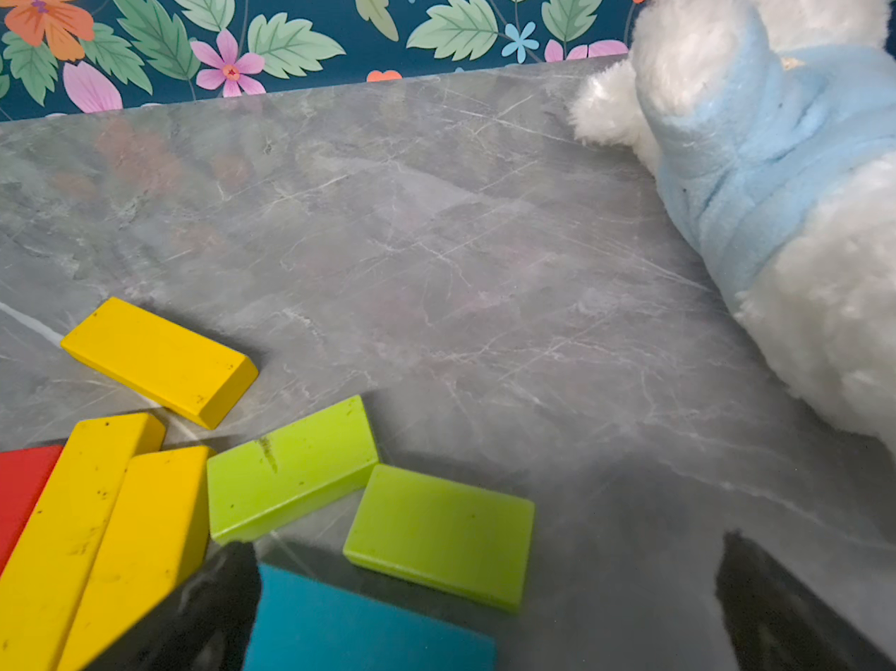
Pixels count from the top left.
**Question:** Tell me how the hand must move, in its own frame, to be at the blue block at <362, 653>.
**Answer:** Left 3.2 cm / down 6.4 cm / forward 2.0 cm

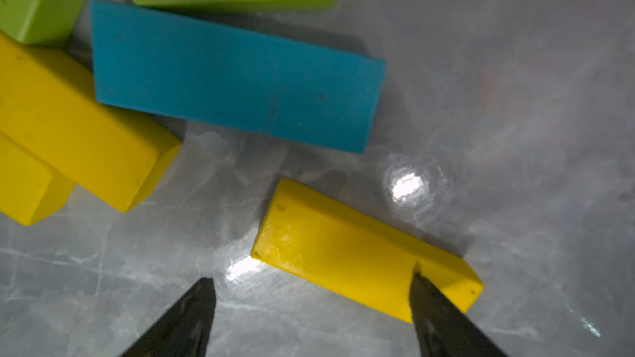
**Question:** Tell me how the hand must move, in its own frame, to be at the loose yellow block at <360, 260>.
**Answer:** Right 2.2 cm / up 1.1 cm / forward 0.5 cm

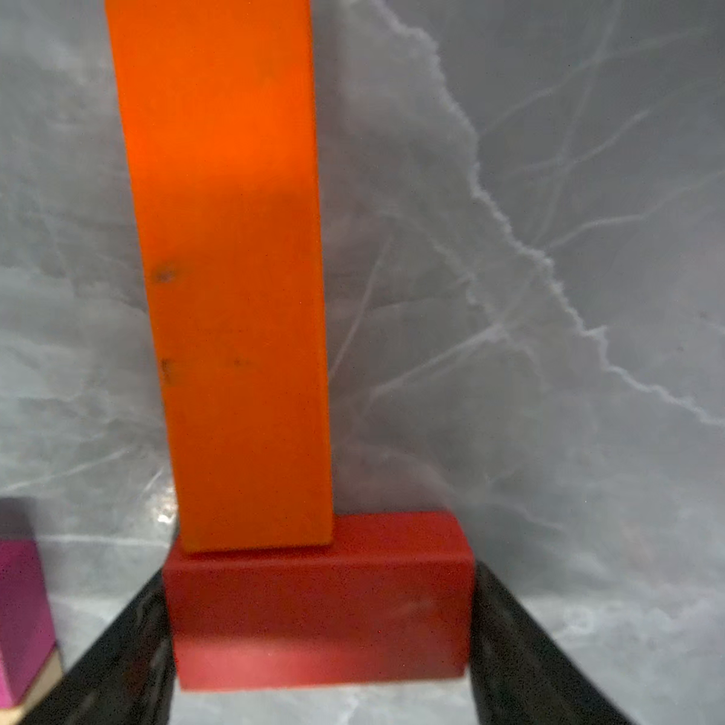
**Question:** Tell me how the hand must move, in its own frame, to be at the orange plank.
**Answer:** Left 1.2 cm / up 6.8 cm / forward 0.2 cm

